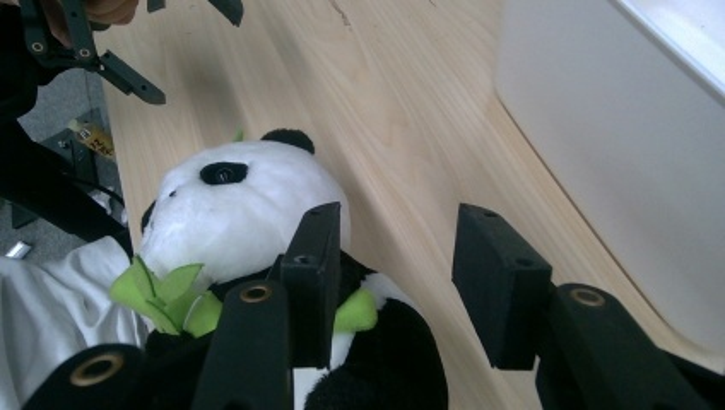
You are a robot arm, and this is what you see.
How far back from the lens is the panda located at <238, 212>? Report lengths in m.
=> 0.187 m
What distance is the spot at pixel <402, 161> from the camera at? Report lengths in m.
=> 0.302 m
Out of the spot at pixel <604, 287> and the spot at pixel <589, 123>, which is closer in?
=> The spot at pixel <589, 123>
